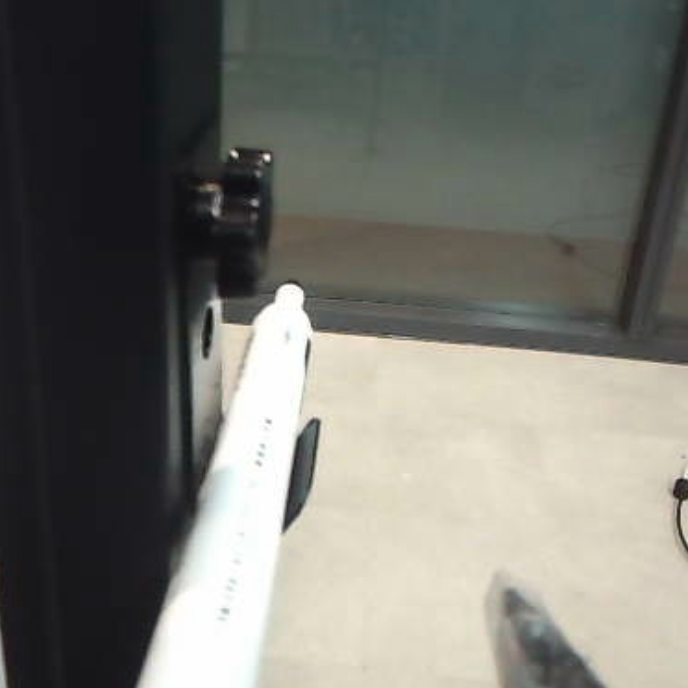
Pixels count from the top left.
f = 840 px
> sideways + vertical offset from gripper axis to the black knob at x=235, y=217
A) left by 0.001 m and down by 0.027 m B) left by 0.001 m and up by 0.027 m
B
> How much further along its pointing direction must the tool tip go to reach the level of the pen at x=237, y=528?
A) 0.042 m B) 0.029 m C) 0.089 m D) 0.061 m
B
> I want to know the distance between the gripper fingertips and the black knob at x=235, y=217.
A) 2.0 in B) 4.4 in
A
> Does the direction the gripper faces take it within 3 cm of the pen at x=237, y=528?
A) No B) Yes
B
